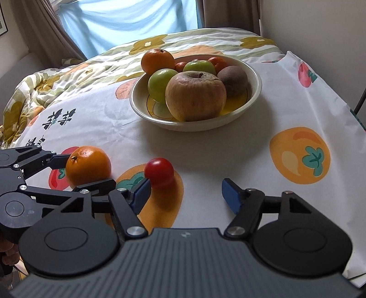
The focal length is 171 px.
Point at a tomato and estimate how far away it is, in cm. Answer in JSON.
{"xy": [159, 172], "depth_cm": 16.8}
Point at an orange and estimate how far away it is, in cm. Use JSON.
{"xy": [88, 168], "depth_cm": 16.1}
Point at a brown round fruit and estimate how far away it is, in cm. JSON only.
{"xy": [233, 79], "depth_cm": 22.8}
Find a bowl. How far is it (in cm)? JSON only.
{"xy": [229, 119], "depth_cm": 19.0}
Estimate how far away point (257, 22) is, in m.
1.072
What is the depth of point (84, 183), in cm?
15.9
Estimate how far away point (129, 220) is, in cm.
6.5
